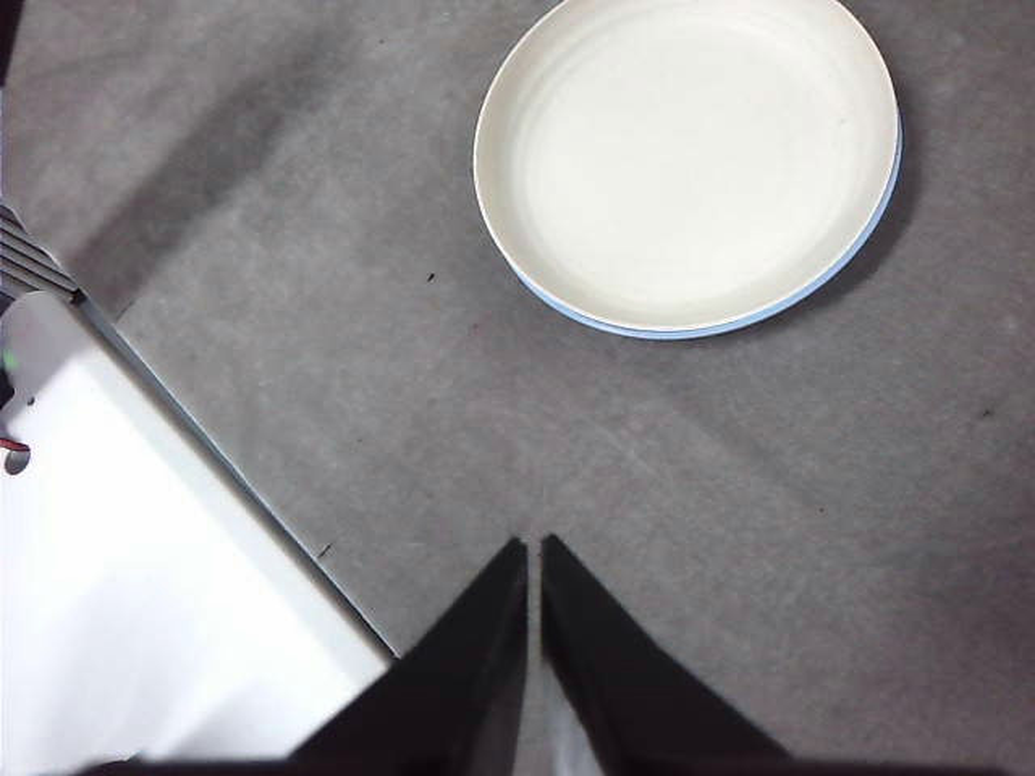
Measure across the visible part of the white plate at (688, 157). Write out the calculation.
Physical span ~ 20.3 cm
Edges: (474, 168), (896, 168)
Span in pixels = 896 - 474 = 422 px
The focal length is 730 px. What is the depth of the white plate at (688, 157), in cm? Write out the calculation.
Distance = focal length * physical span / span in pixels = 730 * 20.3 / 422 = 35.1 cm
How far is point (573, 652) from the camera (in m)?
0.085
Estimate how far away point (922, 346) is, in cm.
32.4
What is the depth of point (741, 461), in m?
0.330
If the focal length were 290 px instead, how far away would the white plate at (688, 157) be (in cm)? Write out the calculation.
Distance = focal length * physical span / span in pixels = 290 * 20.3 / 422 = 14.0 cm
